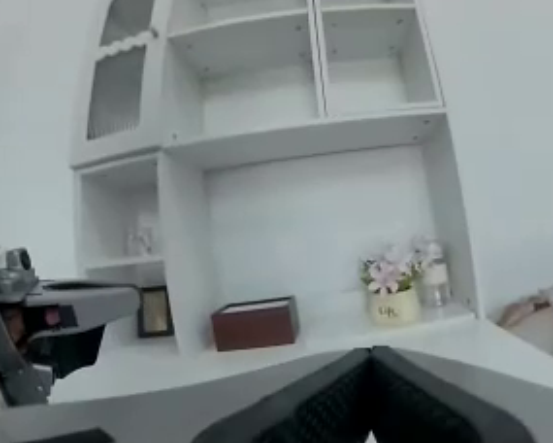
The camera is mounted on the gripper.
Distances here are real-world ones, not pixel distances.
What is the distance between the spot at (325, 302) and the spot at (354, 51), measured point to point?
around 79.8 cm
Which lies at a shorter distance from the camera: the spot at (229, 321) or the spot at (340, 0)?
the spot at (229, 321)
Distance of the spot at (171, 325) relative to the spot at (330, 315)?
around 49.4 cm
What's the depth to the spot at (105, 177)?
around 84.9 cm
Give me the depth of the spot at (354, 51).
around 83.3 cm
